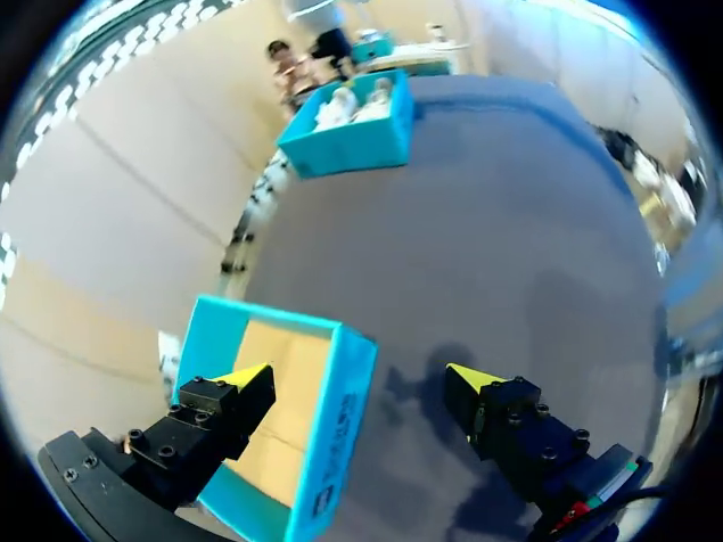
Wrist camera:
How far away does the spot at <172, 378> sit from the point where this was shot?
154.0 centimeters
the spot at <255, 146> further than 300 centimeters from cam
nope
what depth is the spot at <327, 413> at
22.8 centimeters
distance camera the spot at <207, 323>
37.3 centimeters
